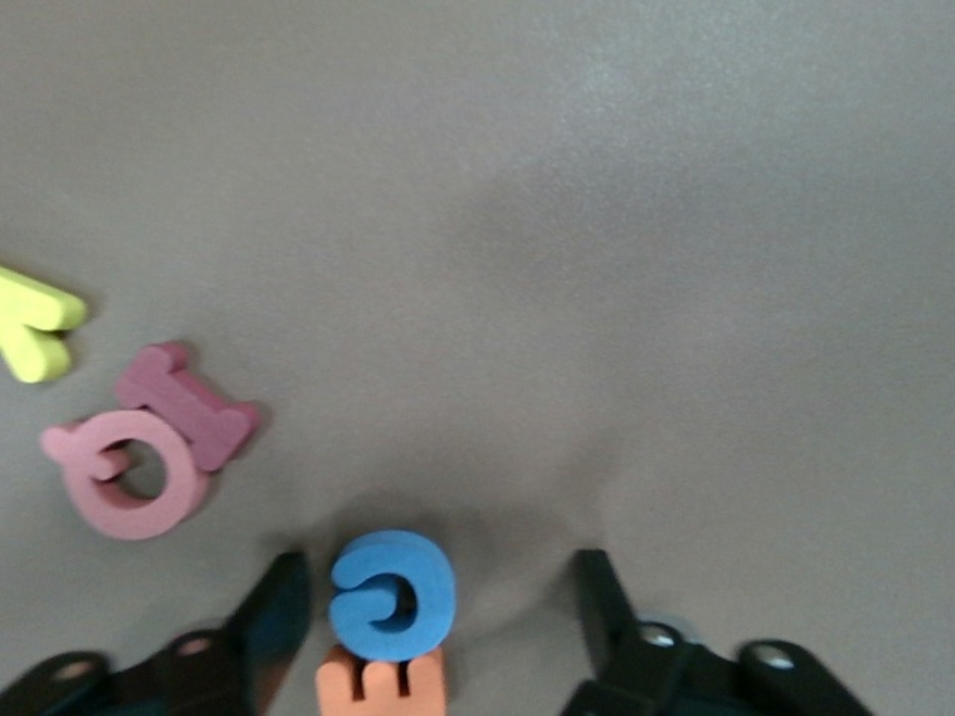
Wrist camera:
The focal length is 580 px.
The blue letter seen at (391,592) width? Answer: Around 2.9cm, I'd say.
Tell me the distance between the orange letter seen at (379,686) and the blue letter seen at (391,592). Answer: roughly 2.3cm
